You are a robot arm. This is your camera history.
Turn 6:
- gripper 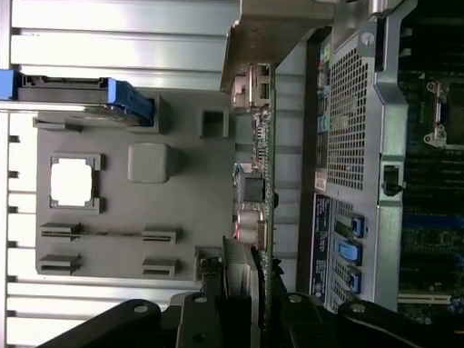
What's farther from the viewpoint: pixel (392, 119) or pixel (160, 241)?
pixel (160, 241)
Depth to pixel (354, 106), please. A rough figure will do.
approx. 11 inches
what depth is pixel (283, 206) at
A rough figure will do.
approx. 16 inches
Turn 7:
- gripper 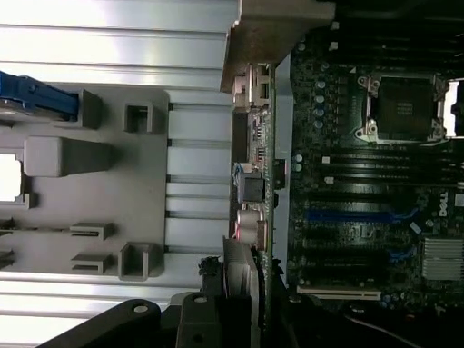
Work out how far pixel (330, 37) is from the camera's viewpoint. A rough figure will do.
approx. 14 inches
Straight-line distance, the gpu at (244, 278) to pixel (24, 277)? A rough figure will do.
approx. 15 inches
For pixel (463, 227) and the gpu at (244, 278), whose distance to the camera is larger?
pixel (463, 227)
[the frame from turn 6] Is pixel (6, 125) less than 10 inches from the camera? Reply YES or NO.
NO
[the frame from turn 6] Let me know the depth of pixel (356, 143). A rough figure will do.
approx. 11 inches
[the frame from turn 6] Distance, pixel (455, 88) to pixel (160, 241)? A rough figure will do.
approx. 14 inches
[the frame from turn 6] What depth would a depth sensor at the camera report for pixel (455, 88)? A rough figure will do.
approx. 15 inches
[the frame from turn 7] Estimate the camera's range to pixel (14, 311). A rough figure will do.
approx. 16 inches
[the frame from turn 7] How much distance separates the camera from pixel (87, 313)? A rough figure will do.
approx. 16 inches
